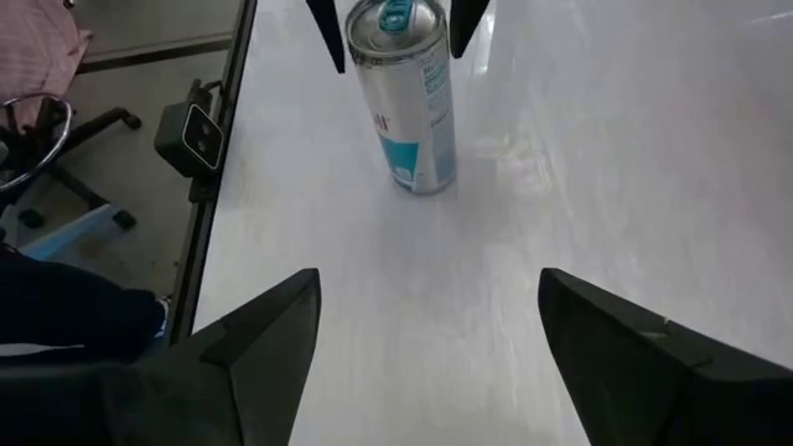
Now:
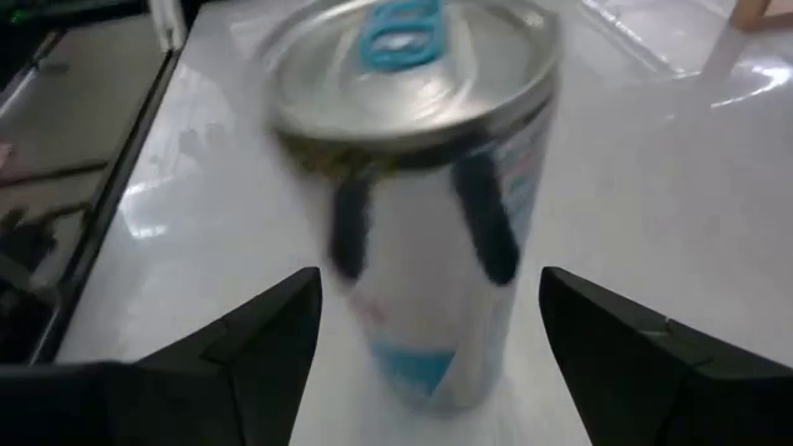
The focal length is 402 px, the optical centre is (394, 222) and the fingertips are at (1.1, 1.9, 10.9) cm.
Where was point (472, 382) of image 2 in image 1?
[432, 171]
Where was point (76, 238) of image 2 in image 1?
[219, 107]
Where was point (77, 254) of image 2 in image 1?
[221, 116]
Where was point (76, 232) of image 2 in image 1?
[218, 102]
